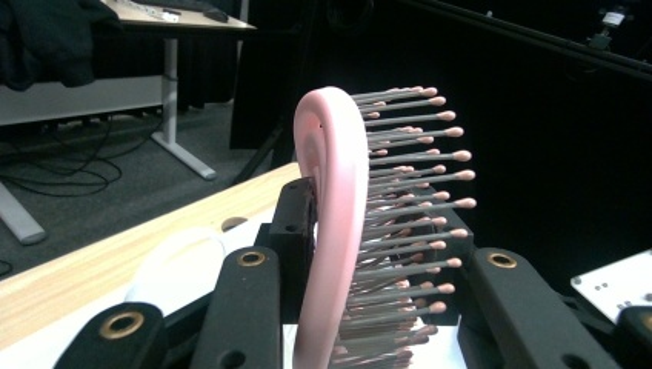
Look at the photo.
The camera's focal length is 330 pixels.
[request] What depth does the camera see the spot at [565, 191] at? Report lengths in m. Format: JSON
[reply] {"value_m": 1.079}
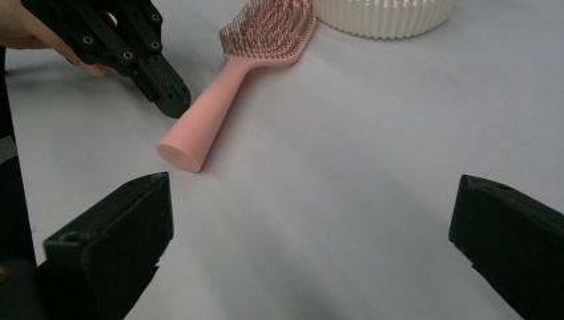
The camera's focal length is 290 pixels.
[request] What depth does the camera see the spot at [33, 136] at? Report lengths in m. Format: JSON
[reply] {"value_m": 0.240}
